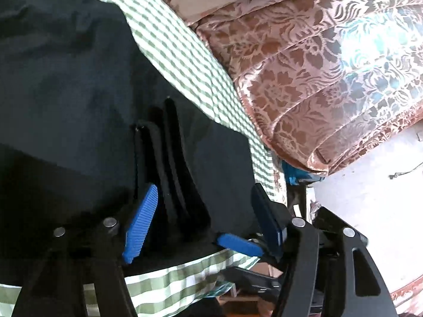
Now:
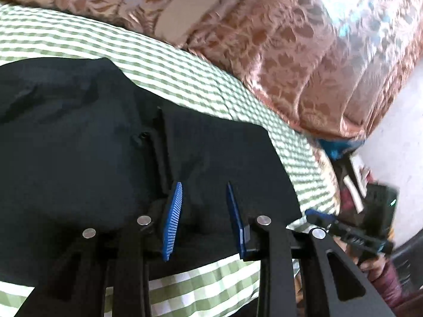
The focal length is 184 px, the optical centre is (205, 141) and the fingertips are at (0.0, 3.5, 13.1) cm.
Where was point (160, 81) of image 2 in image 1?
[159, 52]
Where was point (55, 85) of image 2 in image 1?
[48, 15]
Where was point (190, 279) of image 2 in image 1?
[139, 283]
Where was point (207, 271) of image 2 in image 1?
[156, 276]
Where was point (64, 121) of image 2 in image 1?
[44, 61]
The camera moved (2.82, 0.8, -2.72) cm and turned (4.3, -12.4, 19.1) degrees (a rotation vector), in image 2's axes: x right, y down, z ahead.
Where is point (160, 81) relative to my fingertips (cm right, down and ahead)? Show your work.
Same point in image 1: (159, 52)
Lens distortion: too large to triangulate
Depth by eye ≈ 32.7 cm
Right of the camera ≈ -8.4 cm
Down from the camera ≈ -11.2 cm
Offset = (right, down, depth) − fingertips = (-8.4, -11.2, 32.7) − (0.0, 3.5, 13.1) = (-8.4, -14.7, 19.6) cm
Between the fingers? no
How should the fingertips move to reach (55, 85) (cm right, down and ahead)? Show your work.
Same point in image 1: (48, 15)
Lens distortion: too large to triangulate
Depth by eye ≈ 14.2 cm
Right of the camera ≈ -16.1 cm
Down from the camera ≈ -6.0 cm
Offset = (right, down, depth) − fingertips = (-16.1, -6.0, 14.2) − (0.0, 3.5, 13.1) = (-16.1, -9.5, 1.1) cm
Between the fingers? no
